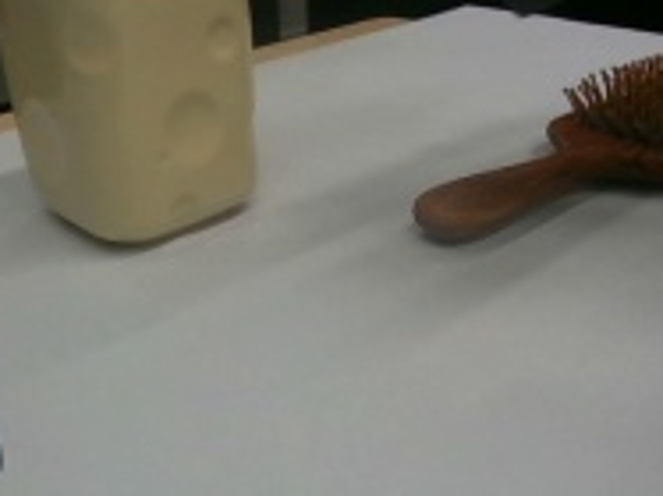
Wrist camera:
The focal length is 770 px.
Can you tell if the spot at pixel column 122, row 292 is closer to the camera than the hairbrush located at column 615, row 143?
yes
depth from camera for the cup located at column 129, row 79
28.2cm
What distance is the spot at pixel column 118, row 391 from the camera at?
23.5cm
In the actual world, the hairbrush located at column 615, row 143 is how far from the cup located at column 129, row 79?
23.1cm
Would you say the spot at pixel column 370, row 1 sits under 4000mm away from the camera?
yes
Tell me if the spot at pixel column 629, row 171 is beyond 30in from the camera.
no
